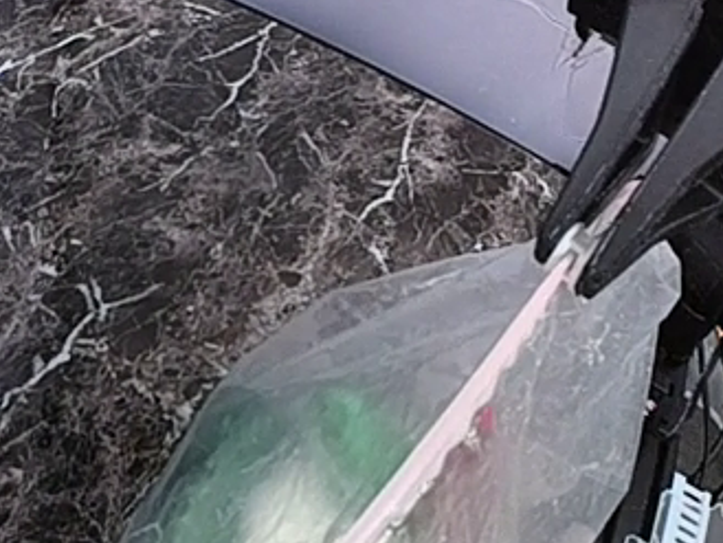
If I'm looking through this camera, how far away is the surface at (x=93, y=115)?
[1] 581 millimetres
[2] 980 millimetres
[1]
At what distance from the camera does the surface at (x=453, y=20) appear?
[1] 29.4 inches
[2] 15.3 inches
[1]
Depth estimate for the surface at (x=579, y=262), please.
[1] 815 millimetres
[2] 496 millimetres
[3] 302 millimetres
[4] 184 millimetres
[4]
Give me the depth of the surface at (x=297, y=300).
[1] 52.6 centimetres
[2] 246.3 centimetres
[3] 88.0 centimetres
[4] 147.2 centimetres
[1]
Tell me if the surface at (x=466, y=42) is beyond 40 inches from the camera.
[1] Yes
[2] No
[2]
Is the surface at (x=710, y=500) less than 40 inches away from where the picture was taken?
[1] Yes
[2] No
[1]
